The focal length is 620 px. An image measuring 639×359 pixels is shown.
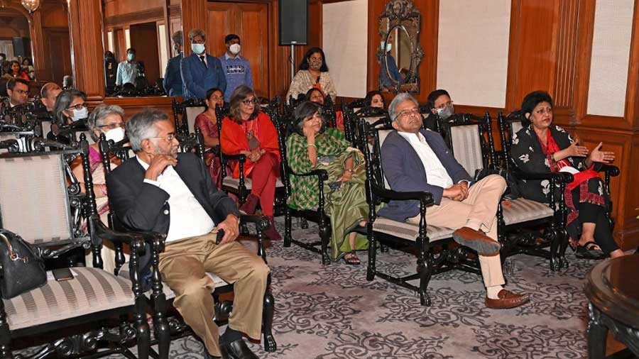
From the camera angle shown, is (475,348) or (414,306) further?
(414,306)

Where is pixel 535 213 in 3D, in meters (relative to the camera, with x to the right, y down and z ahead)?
(1.44, 0.22, 4.12)

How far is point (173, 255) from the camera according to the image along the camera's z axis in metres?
2.79

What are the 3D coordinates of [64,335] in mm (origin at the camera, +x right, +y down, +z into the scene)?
(-1341, 821, 3273)

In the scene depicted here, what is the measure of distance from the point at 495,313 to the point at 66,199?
2345 mm

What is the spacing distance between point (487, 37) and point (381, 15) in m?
1.69

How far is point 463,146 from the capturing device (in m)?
4.41

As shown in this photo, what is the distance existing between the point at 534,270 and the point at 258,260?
7.39 feet

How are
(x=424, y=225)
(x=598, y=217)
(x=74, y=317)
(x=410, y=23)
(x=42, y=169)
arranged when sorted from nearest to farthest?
(x=74, y=317)
(x=42, y=169)
(x=424, y=225)
(x=598, y=217)
(x=410, y=23)

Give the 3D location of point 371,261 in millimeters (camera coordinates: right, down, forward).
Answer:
(335, 526, 3984)

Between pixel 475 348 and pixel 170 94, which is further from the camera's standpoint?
pixel 170 94

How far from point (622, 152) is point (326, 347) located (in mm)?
2974

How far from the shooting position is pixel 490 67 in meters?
5.92

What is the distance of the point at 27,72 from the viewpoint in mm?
9180

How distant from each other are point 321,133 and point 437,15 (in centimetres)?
262

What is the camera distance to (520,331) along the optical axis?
3.25 m

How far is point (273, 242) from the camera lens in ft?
16.0

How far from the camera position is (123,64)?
917 centimetres

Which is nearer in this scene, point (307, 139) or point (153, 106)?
point (307, 139)

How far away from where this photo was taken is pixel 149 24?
927 centimetres

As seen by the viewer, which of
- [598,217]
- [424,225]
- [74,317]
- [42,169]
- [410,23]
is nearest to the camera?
[74,317]

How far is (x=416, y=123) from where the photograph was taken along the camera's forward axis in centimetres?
389

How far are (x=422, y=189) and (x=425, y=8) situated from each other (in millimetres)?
3571
